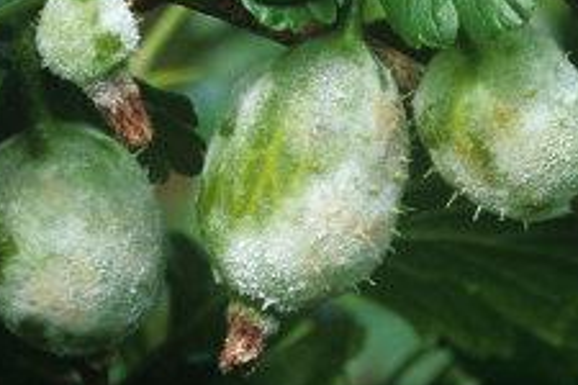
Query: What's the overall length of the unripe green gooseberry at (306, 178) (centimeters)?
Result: 2.5 centimeters
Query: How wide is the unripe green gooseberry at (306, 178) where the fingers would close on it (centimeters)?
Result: 1.7 centimeters
